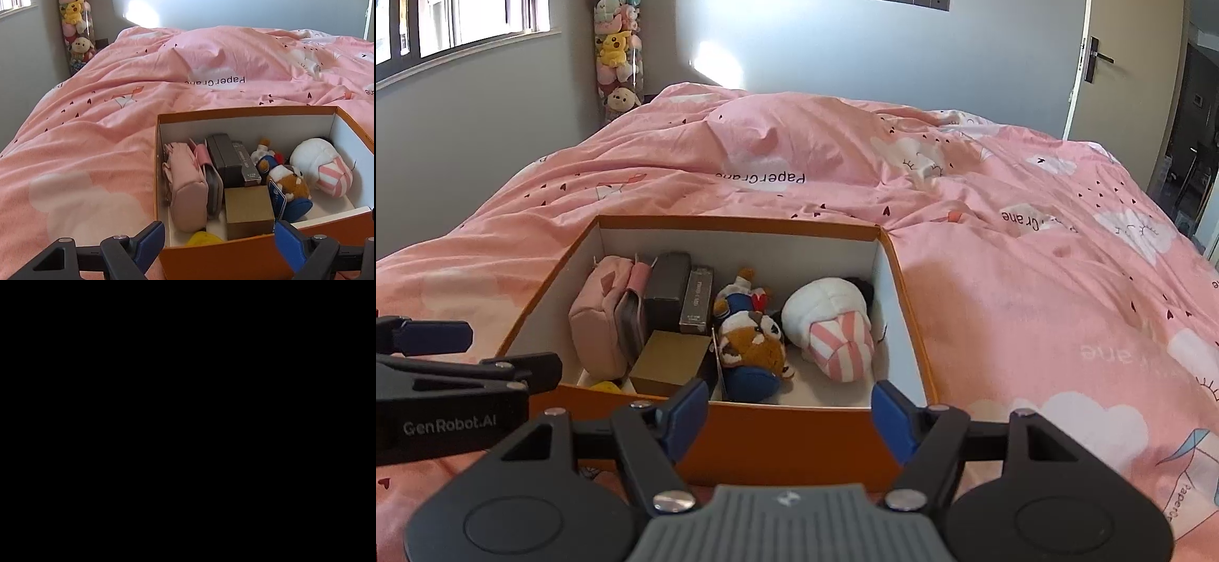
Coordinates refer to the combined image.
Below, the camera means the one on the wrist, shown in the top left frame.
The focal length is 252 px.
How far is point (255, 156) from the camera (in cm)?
32.4
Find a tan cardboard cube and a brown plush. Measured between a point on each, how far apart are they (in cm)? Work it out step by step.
Tan cardboard cube: at (247, 210), depth ≈ 26.5 cm
Brown plush: at (290, 183), depth ≈ 29.0 cm
Difference in the image plane ≈ 5.9 cm
Depth difference = 29.0 - 26.5 = 2.5 cm
Straight-line distance = √(difference in the image plane² + depth difference²) = √(5.9² + 2.5²) = 6.4 cm
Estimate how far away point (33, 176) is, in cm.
22.8
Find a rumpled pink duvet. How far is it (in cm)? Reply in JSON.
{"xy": [219, 69], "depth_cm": 61.5}
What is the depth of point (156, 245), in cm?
11.8
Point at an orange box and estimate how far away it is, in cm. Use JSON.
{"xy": [252, 111], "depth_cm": 33.0}
